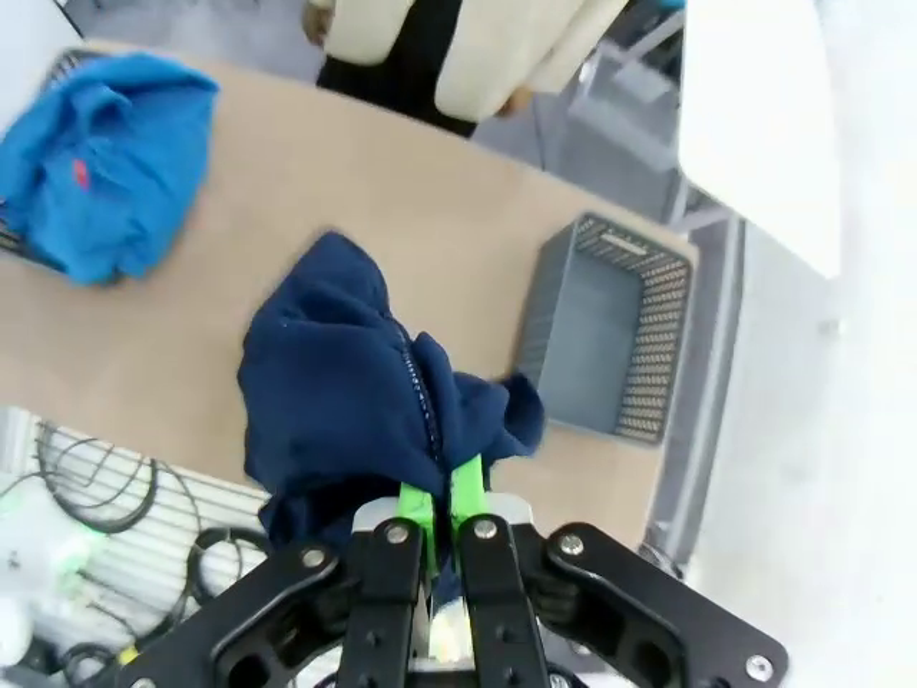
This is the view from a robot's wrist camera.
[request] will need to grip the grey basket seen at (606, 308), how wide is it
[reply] 246 mm
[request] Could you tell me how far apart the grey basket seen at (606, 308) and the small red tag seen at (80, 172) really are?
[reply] 781 mm
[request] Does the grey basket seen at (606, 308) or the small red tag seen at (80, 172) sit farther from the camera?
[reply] the grey basket
